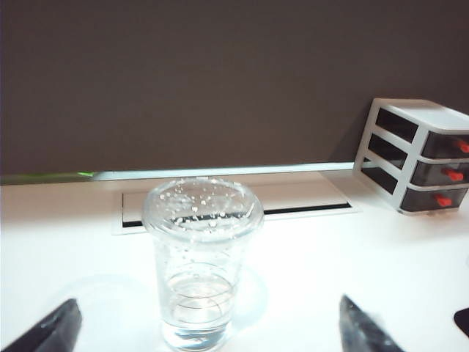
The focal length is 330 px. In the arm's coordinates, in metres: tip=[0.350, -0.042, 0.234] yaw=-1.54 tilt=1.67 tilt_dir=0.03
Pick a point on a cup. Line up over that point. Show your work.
Cup: at (201, 257)
Going straight down, the gripper lands: below the image
Gap right in the image ≈ -0.014 m
Gap up in the image ≈ 0.125 m
Image right, in the arm's axes = (cos(yaw), sin(yaw)) = (cos(-1.54), sin(-1.54)) = (0.031, -1.000)
Image up, in the arm's axes = (-sin(yaw), cos(yaw)) = (1.000, 0.031)
Move = gap right × image right + gap up × image up = -0.014 × (0.031, -1.000) + 0.125 × (1.000, 0.031) = (0.125, 0.018) m
Goal = tip + move = (0.350, -0.042) + (0.125, 0.018) = (0.475, -0.024) m
Distance to move = √(0.125² + 0.018²) = 0.126 m
Lined up before moving (within 0.02 m)? 0.126 ≥ 0.02, so no
